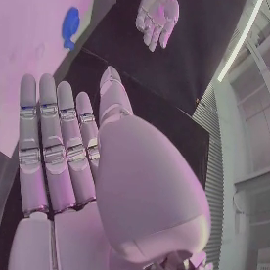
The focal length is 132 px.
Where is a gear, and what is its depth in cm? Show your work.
Location: (71, 25)
Edge pixels: (64, 48), (75, 8)
Span in pixels = √((75 - 64)² + (48 - 8)²) = 41 px
Real span ≈ 7.9 cm
Depth = focal length × real span / span in pixels = 132 × 7.9 / 41 = 25.4 cm
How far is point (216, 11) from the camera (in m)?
0.715
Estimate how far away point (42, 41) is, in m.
0.190
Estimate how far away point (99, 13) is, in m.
0.472
